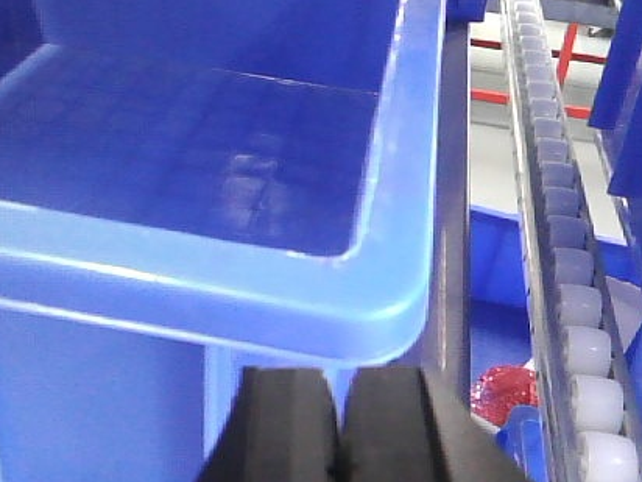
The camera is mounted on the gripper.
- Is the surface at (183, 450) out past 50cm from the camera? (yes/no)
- No.
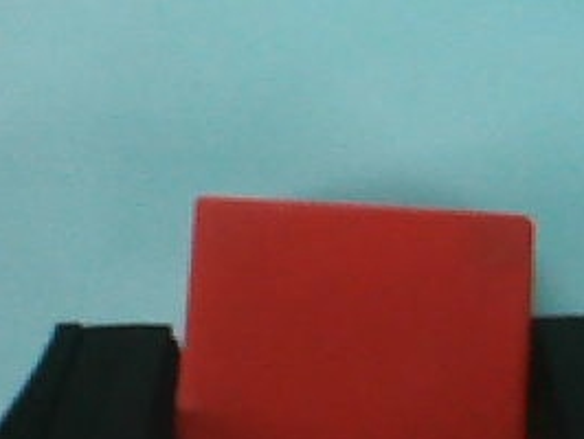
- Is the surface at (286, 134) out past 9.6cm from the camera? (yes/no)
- Yes.
